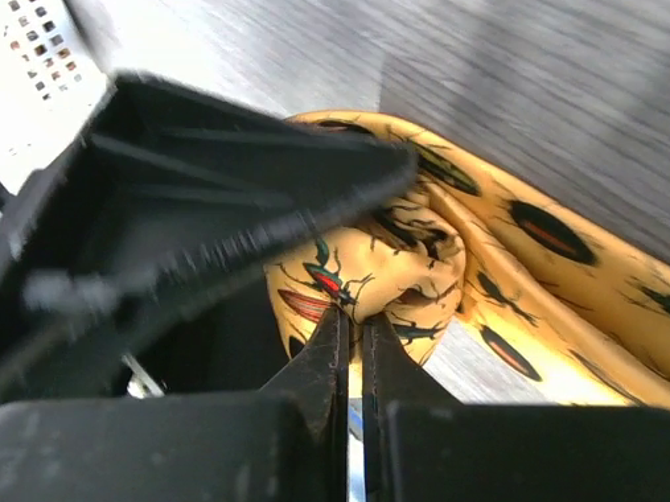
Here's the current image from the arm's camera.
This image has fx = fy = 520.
Question: The point at (579, 73) vs the point at (42, 151): is the first one nearer the camera? (yes/no)
Answer: yes

Question: In this picture, how far from the camera is the point at (223, 102)?
Answer: Estimated at 14.0 cm.

Question: Next: the point at (110, 176) or the point at (41, 77), which is closer to the camera?
Answer: That's the point at (110, 176).

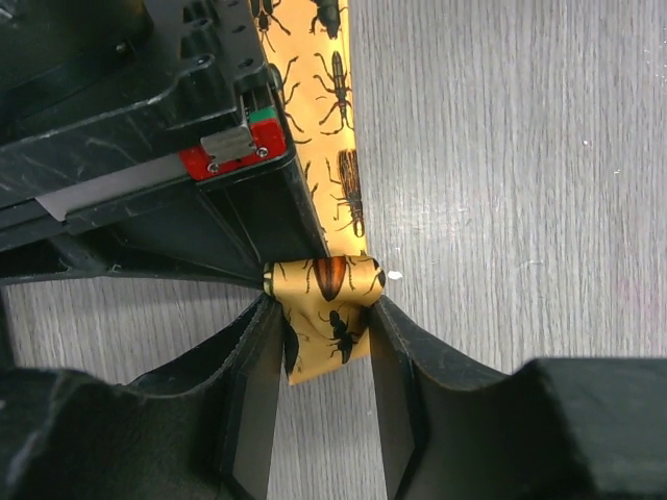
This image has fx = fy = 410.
Question: The point at (564, 471) vs the point at (451, 171): is the first one nearer the camera? (yes/no)
Answer: yes

Question: In this picture, how far from the camera is the point at (249, 230)?
Answer: Estimated at 11.8 cm.

Question: Next: the point at (296, 167) or the point at (365, 378), which is closer to the camera?
Answer: That's the point at (296, 167).

